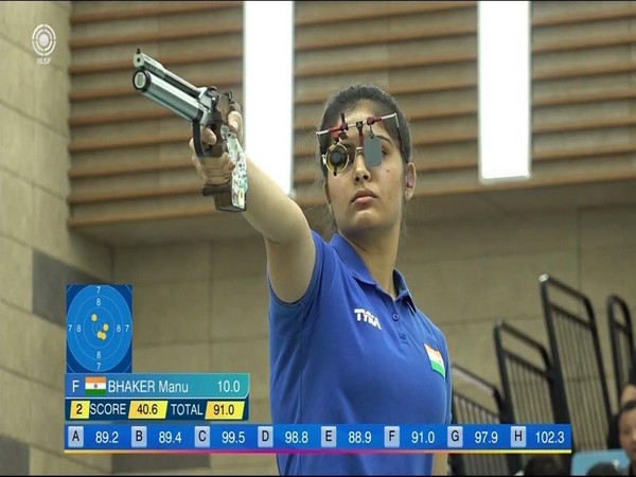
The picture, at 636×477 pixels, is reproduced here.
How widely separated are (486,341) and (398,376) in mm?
11360

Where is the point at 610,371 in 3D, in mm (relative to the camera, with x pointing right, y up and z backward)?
(1410, -642, -14774)

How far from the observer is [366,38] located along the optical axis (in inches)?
602

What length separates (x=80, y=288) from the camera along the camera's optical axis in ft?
13.6

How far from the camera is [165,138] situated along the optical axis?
1224 centimetres

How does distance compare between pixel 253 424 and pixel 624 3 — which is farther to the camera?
pixel 624 3

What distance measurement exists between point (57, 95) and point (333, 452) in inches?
73.0

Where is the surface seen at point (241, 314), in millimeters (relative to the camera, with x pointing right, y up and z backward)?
(-370, -365, -14746)

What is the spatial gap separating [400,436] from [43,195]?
2721 millimetres

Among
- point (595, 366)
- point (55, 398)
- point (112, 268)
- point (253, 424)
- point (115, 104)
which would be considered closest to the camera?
point (253, 424)

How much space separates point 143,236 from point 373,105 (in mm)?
6334

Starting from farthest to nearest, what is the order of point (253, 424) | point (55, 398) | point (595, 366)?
point (595, 366) → point (55, 398) → point (253, 424)

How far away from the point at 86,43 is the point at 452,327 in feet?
24.7

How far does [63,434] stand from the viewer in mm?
4296

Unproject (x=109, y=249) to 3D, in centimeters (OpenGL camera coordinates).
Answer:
(-46, -2, -680)

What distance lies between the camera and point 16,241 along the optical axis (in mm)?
4512

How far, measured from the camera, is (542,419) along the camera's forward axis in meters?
14.2

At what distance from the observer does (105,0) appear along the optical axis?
13122 millimetres

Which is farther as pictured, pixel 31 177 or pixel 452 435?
pixel 31 177

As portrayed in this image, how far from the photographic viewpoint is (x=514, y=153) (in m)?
15.3

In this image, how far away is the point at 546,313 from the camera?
501 inches

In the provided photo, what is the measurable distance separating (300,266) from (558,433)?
47cm

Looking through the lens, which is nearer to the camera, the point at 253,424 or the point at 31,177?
the point at 253,424
